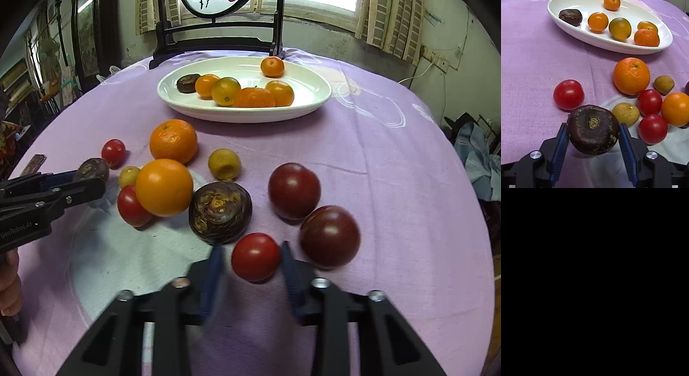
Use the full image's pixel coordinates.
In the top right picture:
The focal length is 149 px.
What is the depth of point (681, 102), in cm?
12.8
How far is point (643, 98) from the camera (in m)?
0.16
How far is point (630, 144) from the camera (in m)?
0.09
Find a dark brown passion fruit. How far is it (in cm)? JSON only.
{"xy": [593, 129], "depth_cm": 11.0}
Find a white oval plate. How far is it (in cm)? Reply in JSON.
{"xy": [643, 50], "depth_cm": 19.4}
